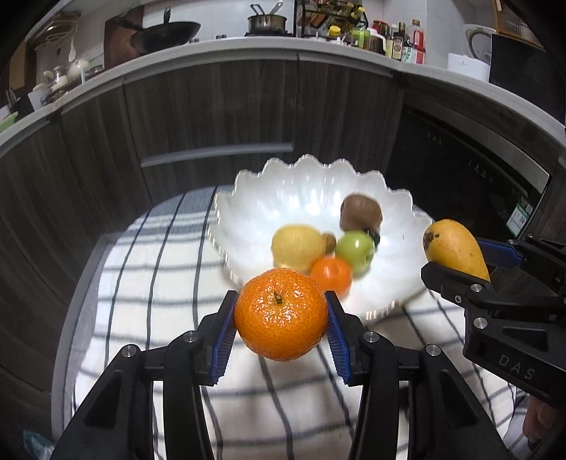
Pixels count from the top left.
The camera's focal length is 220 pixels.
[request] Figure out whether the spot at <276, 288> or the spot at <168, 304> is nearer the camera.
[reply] Checking the spot at <168, 304> against the spot at <276, 288>, the one with less depth is the spot at <276, 288>.
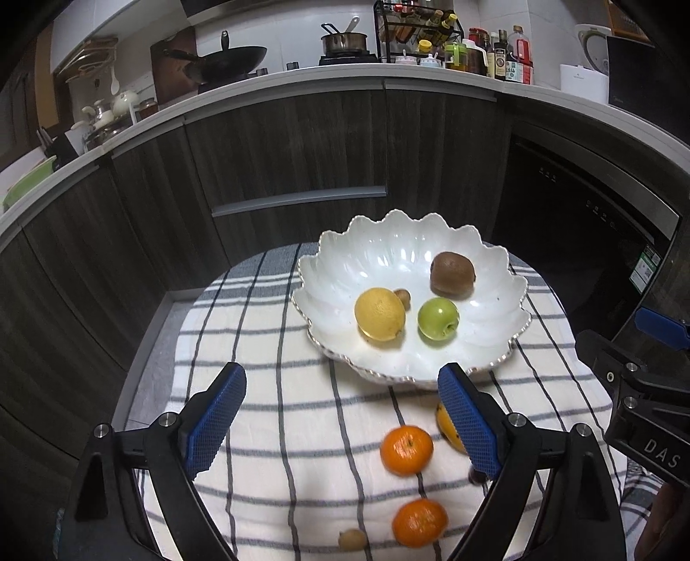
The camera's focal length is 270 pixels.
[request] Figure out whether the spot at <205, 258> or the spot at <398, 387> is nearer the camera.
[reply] Checking the spot at <398, 387> against the spot at <205, 258>, the one with less depth is the spot at <398, 387>.
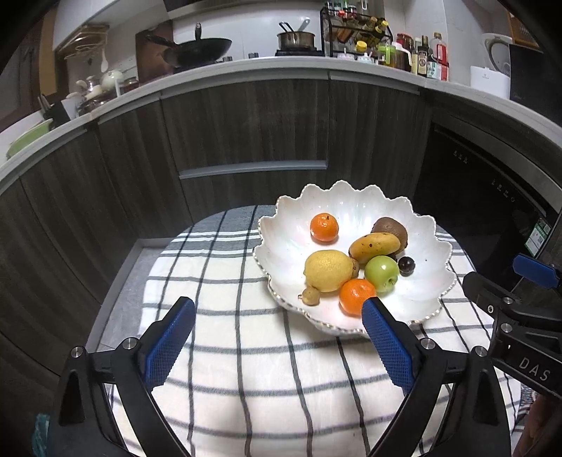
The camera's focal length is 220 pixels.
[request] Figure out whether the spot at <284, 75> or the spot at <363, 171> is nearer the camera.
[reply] Checking the spot at <363, 171> against the spot at <284, 75>, the one with less depth is the spot at <284, 75>.
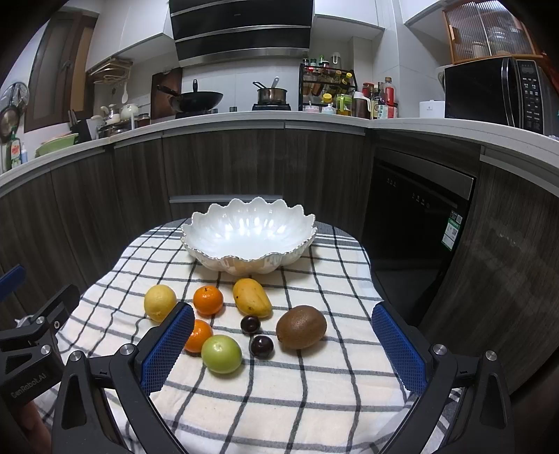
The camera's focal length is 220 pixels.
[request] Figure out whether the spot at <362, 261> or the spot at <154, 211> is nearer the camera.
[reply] Checking the spot at <154, 211> against the spot at <362, 261>, the one with less depth is the spot at <362, 261>.
